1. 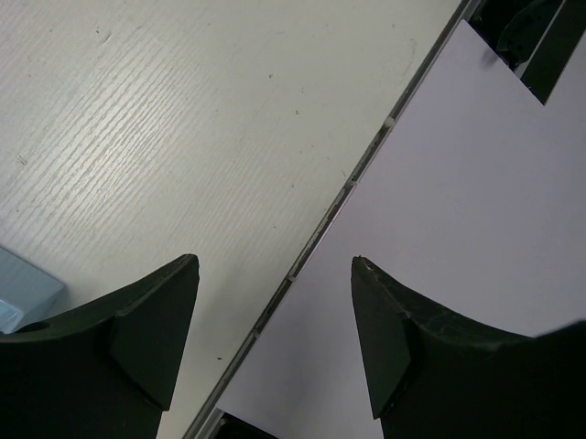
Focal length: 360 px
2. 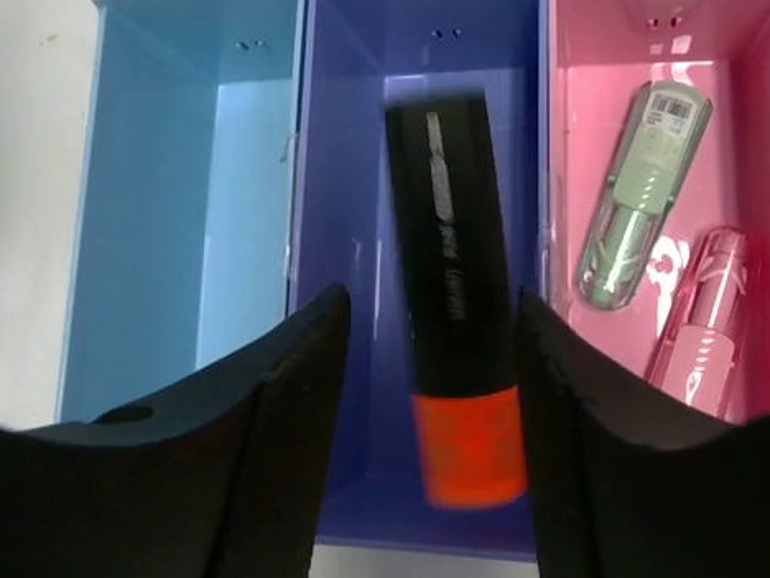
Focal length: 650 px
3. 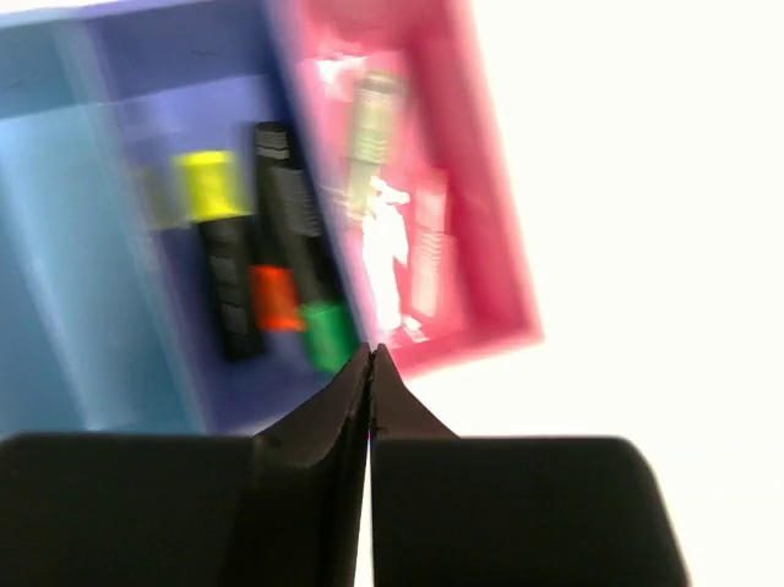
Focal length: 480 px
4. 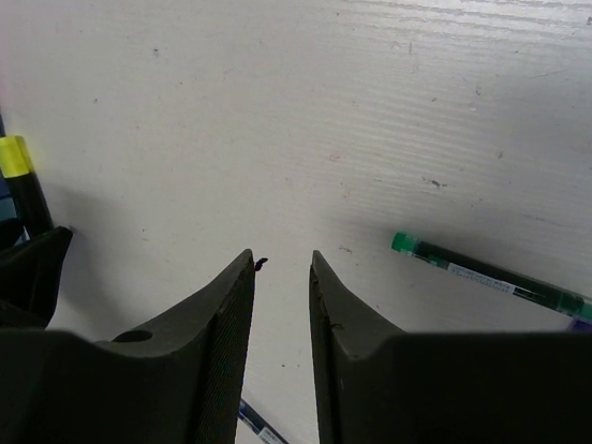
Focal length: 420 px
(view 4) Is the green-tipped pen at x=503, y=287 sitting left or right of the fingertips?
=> Right.
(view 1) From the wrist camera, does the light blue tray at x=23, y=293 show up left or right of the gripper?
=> Left for the light blue tray at x=23, y=293.
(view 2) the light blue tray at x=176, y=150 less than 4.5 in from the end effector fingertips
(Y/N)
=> N
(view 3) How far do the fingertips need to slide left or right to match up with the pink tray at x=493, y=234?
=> Approximately 2.1 in right.
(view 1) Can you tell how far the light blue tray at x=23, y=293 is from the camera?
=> Close to 7.8 in.
